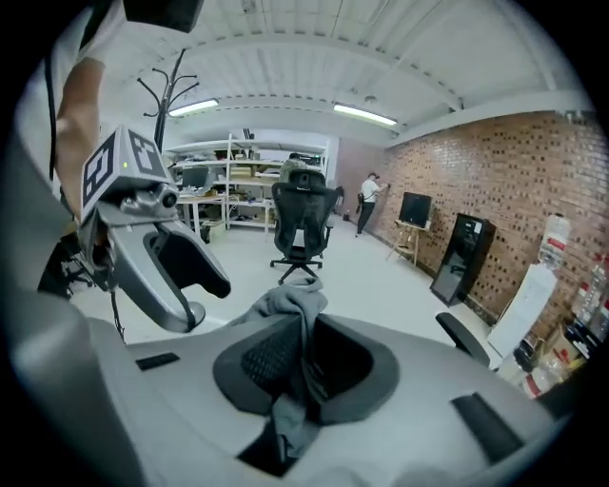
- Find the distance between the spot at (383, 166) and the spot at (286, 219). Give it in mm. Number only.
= 3577
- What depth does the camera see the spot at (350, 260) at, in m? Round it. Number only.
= 2.22
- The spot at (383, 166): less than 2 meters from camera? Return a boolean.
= false
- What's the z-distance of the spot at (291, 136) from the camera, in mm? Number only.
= 4940
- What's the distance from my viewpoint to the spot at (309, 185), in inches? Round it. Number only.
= 39
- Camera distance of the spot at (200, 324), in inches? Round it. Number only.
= 32
